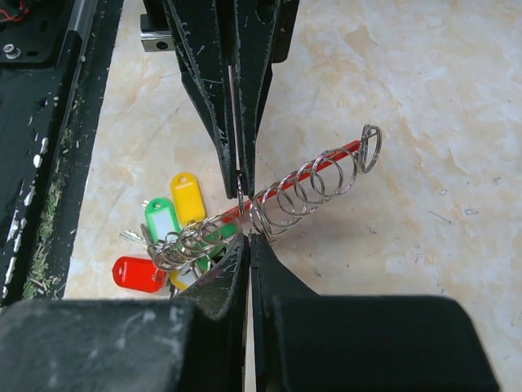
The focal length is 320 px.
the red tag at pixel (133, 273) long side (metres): 0.04
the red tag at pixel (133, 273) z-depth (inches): 9
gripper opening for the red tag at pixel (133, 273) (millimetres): 22
